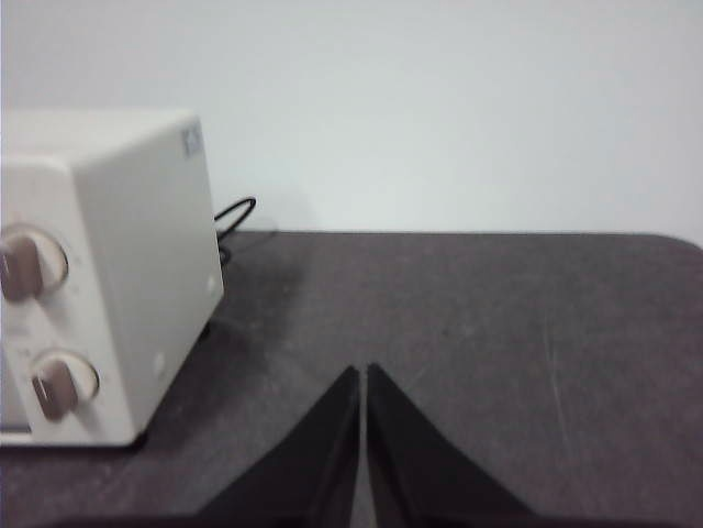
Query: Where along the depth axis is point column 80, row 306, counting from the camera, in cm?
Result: 26.4 centimeters
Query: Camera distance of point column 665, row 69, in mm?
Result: 636 millimeters
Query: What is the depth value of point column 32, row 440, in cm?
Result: 30.4 centimeters
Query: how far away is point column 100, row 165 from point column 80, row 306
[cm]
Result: 7.5 centimeters
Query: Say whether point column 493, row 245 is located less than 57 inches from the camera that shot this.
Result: yes
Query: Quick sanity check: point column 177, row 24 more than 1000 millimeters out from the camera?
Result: no
